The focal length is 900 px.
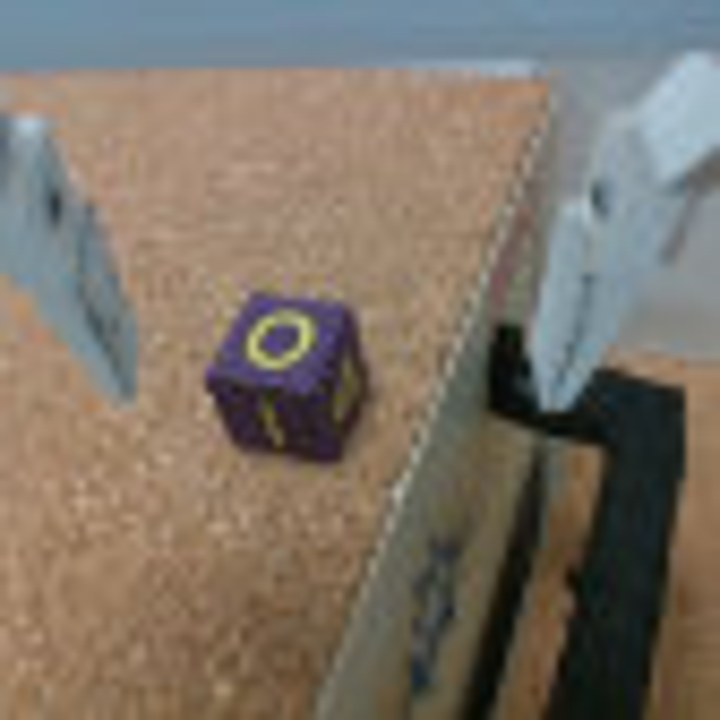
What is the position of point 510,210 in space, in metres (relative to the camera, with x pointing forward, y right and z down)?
(0.343, 0.054, -0.058)

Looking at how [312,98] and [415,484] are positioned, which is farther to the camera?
[312,98]

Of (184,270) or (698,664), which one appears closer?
(184,270)

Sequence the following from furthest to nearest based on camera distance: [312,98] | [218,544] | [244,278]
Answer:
1. [312,98]
2. [244,278]
3. [218,544]

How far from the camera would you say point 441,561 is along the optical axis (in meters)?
0.338

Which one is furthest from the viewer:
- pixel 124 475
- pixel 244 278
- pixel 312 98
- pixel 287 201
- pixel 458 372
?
pixel 312 98

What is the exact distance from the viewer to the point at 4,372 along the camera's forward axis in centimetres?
31.8

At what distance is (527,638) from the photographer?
1.484 ft

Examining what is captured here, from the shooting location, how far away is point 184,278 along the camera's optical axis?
1.113 ft

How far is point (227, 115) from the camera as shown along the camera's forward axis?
1.355 feet

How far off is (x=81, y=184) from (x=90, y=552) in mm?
192

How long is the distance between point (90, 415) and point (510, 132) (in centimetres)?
20.0

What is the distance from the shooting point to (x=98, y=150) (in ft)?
1.343

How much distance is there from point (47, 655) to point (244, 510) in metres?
0.064

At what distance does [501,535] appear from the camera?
0.466 metres

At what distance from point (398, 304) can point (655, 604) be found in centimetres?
13.1

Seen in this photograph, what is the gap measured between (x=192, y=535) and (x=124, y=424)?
0.175ft

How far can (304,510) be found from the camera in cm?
26.1

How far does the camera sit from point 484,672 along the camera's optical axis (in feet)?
1.608

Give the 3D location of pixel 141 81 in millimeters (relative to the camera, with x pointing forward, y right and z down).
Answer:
(447, -112, -138)

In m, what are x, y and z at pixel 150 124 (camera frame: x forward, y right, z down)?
(0.418, -0.101, -0.109)

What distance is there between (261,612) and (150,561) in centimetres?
3.9
